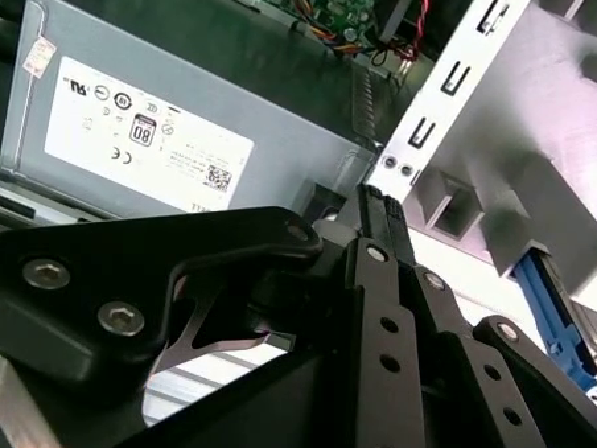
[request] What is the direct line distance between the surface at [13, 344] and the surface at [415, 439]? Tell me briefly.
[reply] The Euclidean distance from the surface at [13, 344] to the surface at [415, 439] measures 56 mm.
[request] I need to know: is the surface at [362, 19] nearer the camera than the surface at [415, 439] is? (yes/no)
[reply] no
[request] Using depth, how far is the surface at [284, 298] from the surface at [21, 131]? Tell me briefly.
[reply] The distance separating the surface at [284, 298] and the surface at [21, 131] is roughly 161 mm.
